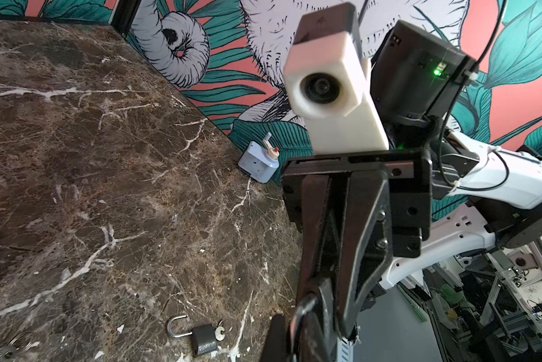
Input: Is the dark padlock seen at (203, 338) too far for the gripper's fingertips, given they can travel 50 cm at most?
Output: No.
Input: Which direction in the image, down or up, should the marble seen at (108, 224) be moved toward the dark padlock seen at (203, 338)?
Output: down
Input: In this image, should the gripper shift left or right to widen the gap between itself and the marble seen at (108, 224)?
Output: right
